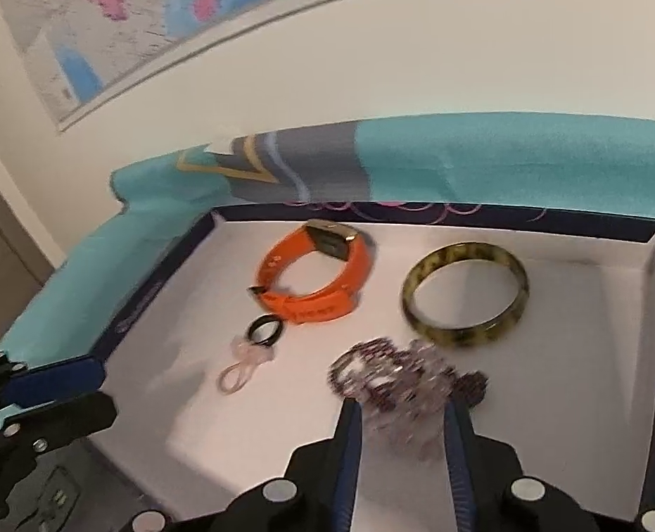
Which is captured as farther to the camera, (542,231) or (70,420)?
(542,231)

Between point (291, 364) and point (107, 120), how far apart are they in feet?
1.626

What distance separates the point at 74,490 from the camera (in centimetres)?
20.9

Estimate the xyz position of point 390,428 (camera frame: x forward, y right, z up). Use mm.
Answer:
(155, 23, -62)

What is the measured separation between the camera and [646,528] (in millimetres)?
50

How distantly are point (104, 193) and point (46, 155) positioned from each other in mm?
250

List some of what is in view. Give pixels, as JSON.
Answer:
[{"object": "bead bracelets", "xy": [398, 374]}]

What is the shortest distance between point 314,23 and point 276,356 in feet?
0.739

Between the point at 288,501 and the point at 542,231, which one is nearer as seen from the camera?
the point at 288,501

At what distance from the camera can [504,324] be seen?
171 mm

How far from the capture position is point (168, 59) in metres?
0.377

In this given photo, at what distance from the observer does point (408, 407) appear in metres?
0.152

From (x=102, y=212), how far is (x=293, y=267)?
26.04 inches

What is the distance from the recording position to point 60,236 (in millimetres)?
1154

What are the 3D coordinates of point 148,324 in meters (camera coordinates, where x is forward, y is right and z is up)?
(0.276, -0.124, -0.037)

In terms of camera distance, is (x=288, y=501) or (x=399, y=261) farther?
(x=399, y=261)

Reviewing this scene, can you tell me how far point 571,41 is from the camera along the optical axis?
18.8 centimetres

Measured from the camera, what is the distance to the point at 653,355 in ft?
0.413
